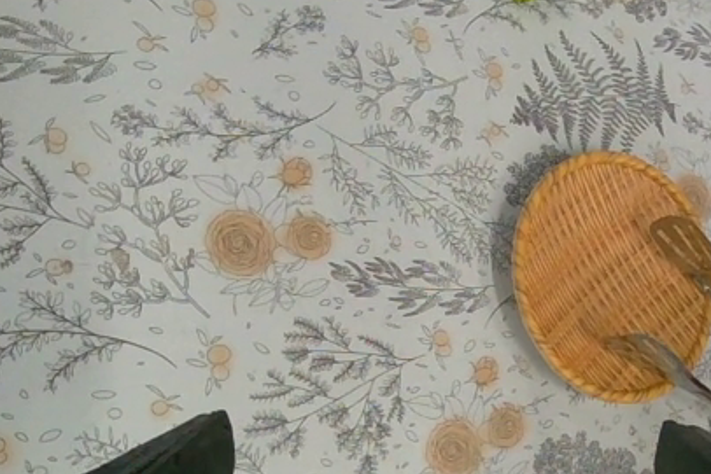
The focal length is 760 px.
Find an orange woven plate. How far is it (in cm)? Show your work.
Pixel: (592, 270)
Opposite edges: (579, 156), (640, 401)
Apparent span = √((640 − 579)² + (401 − 156)²) = 252 px
True span ≈ 17.5 cm
Depth = focal length × true span ÷ apparent span = 760 × 17.5 ÷ 252 = 52.8 cm
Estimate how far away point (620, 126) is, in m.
0.572
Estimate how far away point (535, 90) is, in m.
0.538
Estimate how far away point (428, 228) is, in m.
0.488
